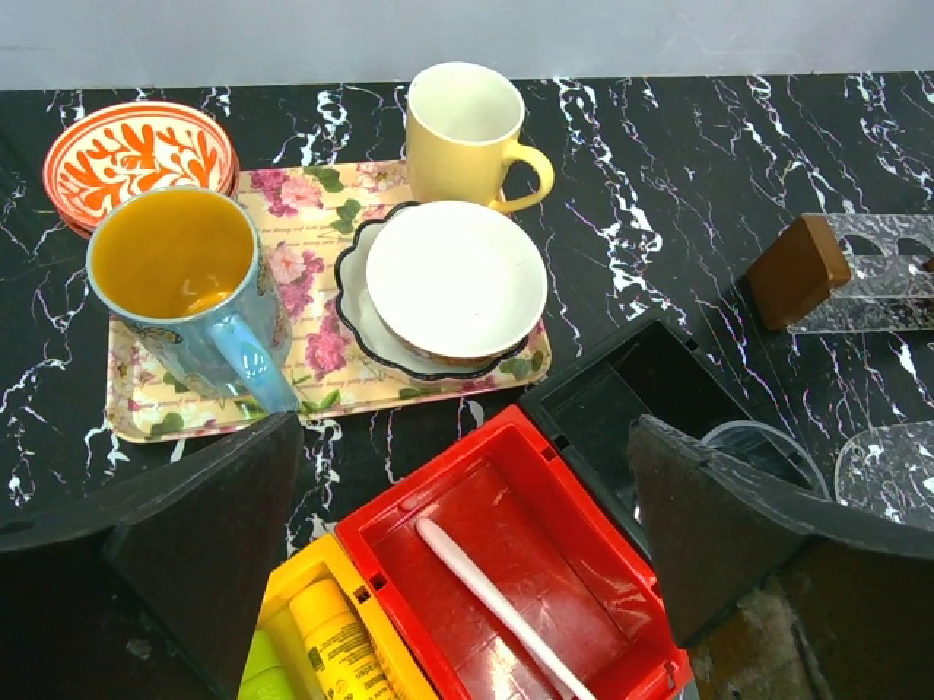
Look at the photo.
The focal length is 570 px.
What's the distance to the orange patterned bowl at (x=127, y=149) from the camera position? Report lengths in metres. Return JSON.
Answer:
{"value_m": 0.404}
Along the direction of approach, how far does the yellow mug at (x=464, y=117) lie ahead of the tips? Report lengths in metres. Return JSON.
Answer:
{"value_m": 0.321}
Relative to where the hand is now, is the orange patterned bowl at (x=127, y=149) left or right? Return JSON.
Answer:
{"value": "left"}
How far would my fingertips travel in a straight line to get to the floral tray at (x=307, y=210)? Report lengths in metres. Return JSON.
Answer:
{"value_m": 0.357}
